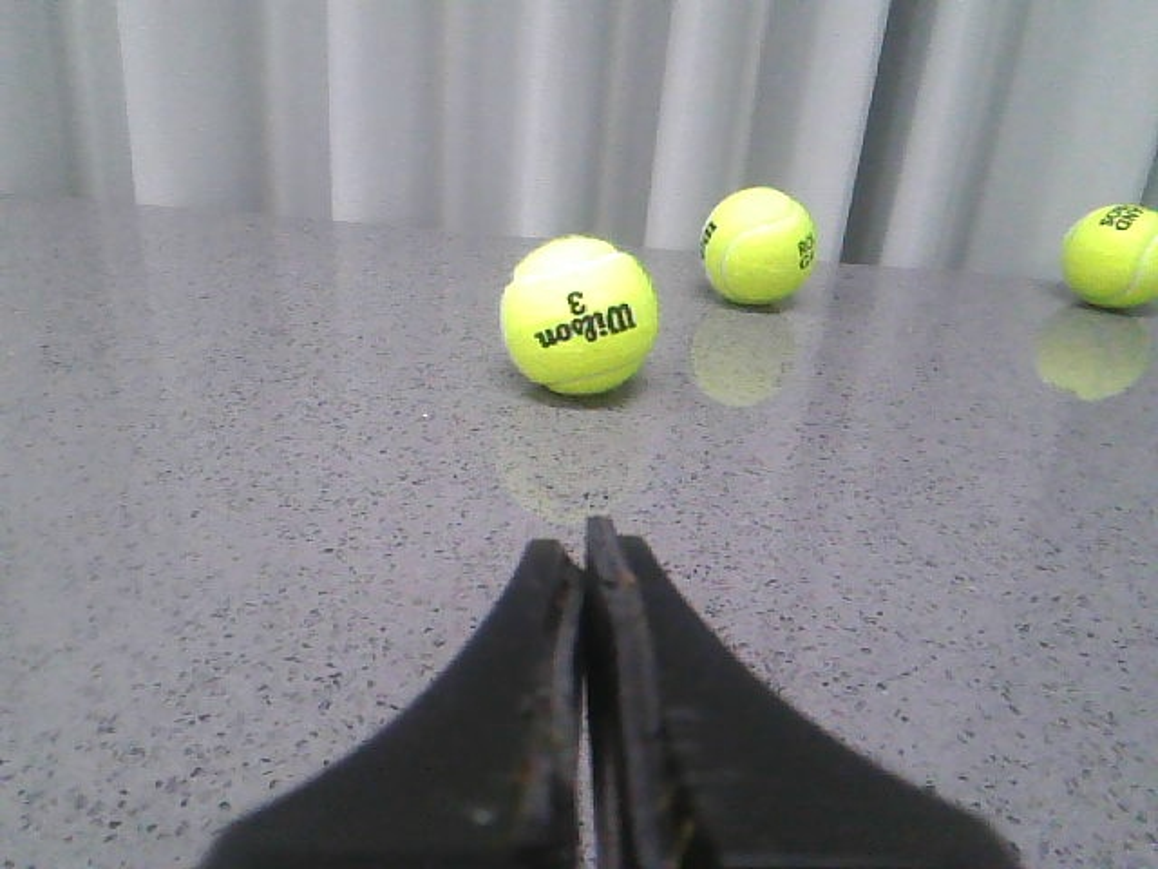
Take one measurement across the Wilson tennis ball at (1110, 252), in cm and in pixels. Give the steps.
True size ≈ 6.4 cm
Opposite edges: (1110, 205), (1110, 306)
Apparent size = 306 − 205 = 101 px
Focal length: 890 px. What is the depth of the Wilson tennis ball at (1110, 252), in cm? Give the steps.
Distance = focal length × true size ÷ apparent size = 890 × 6.4 ÷ 101 = 56.4 cm
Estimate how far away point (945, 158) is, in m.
0.612
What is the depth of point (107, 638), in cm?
22.8
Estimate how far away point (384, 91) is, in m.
0.613
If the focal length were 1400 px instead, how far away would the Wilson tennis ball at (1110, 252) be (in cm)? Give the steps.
Distance = focal length × true size ÷ apparent size = 1400 × 6.4 ÷ 101 = 88.7 cm
